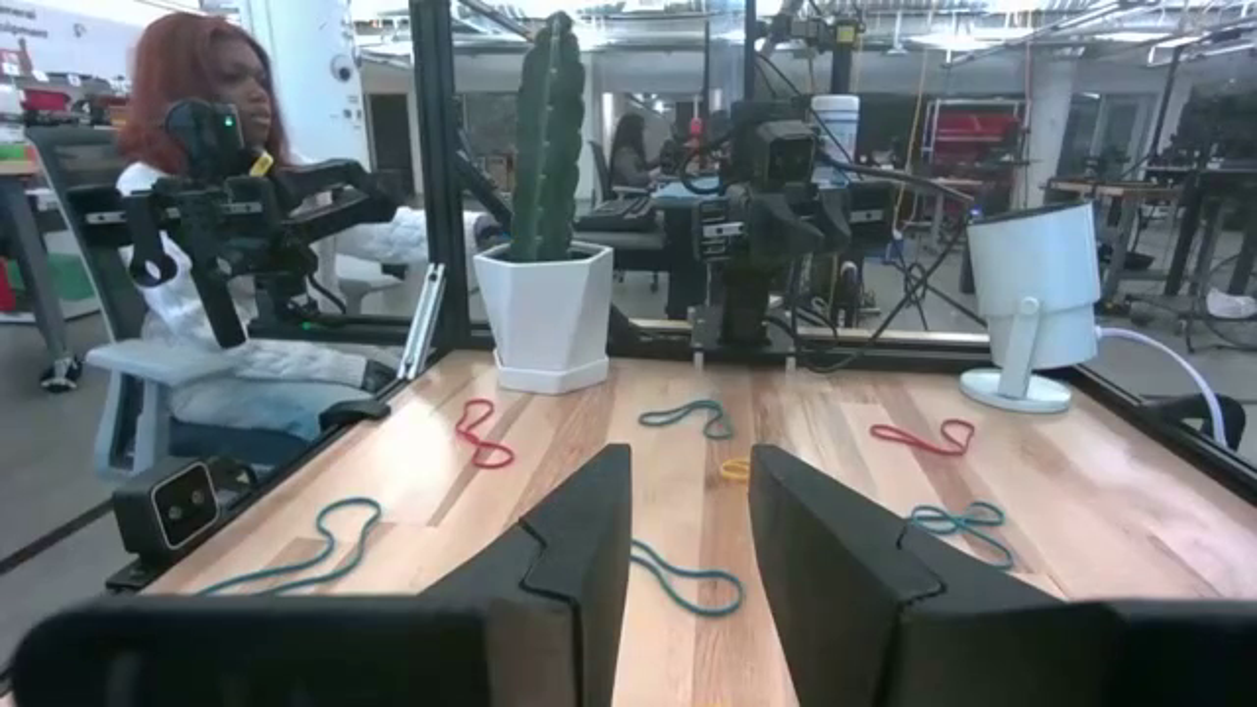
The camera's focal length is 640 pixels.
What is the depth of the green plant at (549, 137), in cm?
64.0
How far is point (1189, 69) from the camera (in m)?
3.822
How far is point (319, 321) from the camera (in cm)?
84.4
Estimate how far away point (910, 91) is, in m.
4.238
